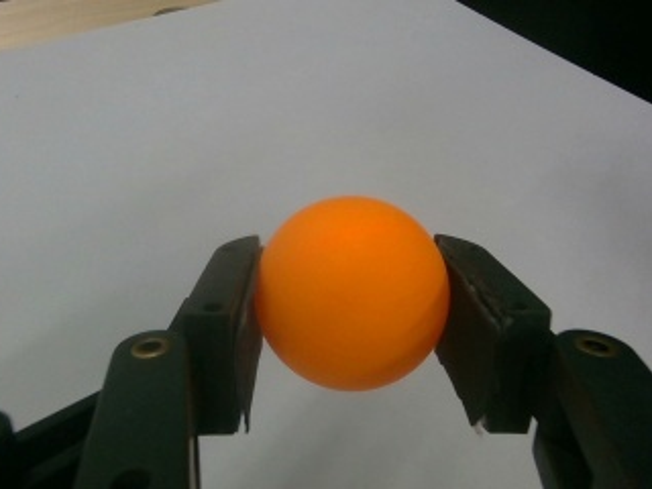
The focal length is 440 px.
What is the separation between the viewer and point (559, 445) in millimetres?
68

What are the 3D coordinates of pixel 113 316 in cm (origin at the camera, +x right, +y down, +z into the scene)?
(-8.7, 3.0, 17.7)

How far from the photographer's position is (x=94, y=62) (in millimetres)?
274

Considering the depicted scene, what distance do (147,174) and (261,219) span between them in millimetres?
65

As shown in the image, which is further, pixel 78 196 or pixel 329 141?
pixel 329 141

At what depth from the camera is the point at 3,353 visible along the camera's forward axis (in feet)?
0.520

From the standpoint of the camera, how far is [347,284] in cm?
6.8

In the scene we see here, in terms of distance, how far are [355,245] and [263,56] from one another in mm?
290

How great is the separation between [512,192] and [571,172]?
0.061m

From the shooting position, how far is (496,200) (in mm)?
274

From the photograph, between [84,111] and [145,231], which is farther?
[84,111]

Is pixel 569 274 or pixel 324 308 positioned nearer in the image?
pixel 324 308

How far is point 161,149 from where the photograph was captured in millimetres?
240

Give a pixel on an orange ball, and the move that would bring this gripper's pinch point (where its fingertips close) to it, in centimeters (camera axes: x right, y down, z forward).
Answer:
(351,294), offset (0.0, 0.0, -4.6)

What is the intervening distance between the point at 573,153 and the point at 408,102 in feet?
0.408

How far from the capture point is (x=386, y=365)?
7.9cm

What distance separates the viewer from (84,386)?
15.9 centimetres

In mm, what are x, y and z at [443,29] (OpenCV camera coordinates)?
(106, -195, 405)
